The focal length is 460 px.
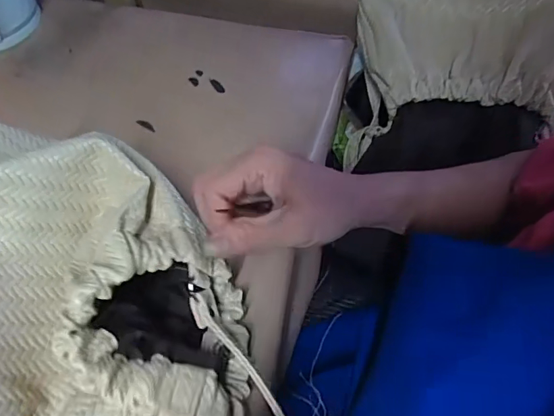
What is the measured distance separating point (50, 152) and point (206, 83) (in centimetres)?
25.4

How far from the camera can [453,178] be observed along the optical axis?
1.204 feet

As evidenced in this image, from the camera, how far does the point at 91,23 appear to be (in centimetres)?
58.6

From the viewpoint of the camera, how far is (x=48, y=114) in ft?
1.826

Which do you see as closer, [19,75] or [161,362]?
[161,362]

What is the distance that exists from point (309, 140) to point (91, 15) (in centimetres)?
35.7

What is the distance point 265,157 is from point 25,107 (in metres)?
0.417

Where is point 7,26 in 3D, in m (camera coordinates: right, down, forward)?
(-0.362, -0.243, 0.560)

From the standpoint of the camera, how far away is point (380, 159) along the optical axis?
50.5 centimetres

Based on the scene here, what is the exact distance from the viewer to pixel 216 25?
0.599 metres

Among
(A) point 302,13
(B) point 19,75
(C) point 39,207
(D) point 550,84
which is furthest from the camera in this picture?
(A) point 302,13

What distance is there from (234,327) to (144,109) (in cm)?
31.5

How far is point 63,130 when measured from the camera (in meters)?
0.556

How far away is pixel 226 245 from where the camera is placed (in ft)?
0.918

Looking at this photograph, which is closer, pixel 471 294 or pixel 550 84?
pixel 471 294

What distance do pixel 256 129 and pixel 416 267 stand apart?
30.7 cm

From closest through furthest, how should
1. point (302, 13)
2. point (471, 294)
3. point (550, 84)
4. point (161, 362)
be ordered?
1. point (471, 294)
2. point (161, 362)
3. point (550, 84)
4. point (302, 13)

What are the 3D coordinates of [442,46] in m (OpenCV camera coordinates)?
(0.192, -0.192, 0.547)

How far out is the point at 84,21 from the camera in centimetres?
58.8

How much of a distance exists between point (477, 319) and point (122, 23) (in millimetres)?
549

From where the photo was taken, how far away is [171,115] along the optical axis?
1.764 feet

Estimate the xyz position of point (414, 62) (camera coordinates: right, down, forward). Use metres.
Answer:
(0.156, -0.170, 0.534)

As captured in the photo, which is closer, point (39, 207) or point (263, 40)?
point (39, 207)
